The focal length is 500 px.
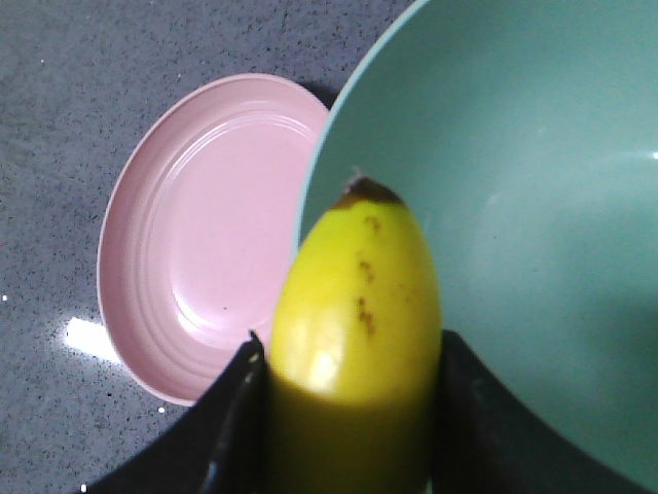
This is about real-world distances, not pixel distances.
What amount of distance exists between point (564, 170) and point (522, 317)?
0.066 meters

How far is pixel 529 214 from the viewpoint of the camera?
0.730 ft

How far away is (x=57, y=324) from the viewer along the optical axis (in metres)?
0.395

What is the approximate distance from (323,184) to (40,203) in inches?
14.36

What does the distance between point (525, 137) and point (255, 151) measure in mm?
172

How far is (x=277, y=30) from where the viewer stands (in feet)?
1.156

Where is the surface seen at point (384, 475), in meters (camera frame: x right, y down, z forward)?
(0.009, 0.041, 0.086)

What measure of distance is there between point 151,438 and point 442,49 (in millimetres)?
279

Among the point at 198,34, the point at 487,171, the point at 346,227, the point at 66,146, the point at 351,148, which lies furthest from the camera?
the point at 66,146

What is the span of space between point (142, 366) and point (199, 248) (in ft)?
0.264

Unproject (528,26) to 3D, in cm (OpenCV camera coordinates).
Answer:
(7.1, -7.6, 18.4)

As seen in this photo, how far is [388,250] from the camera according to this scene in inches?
3.72

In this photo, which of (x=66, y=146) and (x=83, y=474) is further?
(x=66, y=146)

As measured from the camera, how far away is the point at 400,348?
3.48 inches

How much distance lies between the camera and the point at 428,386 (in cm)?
9.2

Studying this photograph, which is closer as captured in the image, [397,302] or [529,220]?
[397,302]

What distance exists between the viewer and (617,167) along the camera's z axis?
209 mm

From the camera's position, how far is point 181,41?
0.407 m

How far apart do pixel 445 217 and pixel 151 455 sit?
0.560ft

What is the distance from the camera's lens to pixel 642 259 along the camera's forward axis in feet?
0.651

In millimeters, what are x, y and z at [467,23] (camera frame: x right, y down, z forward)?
(48, -76, 182)

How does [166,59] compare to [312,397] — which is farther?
[166,59]

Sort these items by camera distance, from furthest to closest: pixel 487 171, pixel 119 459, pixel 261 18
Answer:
pixel 261 18
pixel 119 459
pixel 487 171
